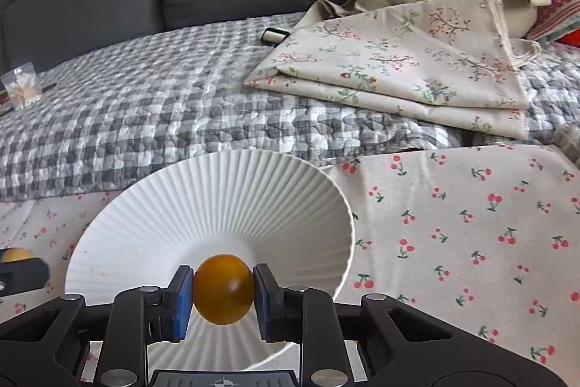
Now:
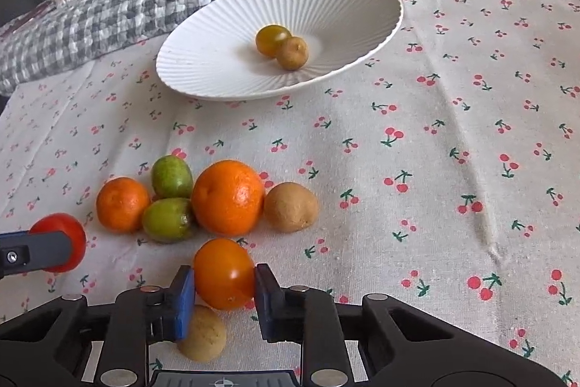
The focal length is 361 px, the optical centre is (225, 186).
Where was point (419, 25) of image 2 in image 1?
[380, 238]
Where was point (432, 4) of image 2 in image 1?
[403, 201]
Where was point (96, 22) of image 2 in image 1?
[37, 157]
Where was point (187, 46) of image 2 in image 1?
[106, 244]
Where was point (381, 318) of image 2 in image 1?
on the gripper
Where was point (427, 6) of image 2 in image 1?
[396, 203]
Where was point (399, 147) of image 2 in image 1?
out of view
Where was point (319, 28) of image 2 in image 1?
[256, 237]
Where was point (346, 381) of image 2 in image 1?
on the gripper
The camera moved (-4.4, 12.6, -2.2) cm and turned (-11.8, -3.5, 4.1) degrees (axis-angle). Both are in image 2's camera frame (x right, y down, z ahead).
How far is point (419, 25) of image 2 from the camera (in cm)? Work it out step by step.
In image 1: (380, 238)
Lens distortion: too large to triangulate
Estimated depth ≈ 27.1 cm
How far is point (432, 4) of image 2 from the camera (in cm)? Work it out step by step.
In image 1: (403, 201)
Lens distortion: too large to triangulate
Estimated depth ≈ 27.7 cm
